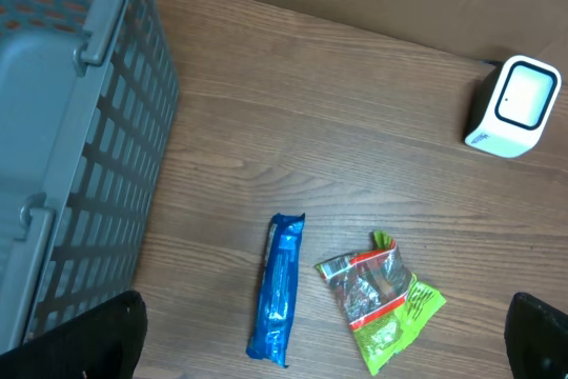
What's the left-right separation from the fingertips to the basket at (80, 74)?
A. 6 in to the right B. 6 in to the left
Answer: B
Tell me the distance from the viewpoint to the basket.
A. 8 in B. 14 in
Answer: A
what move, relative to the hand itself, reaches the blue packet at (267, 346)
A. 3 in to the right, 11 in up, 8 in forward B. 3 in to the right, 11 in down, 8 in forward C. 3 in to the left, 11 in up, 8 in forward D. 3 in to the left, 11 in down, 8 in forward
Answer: D
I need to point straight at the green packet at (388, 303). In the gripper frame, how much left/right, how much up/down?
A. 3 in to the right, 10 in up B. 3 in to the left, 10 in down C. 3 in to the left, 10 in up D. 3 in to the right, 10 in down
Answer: D
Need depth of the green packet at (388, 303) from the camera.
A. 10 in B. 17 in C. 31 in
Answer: B
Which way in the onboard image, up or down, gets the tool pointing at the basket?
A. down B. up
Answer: B
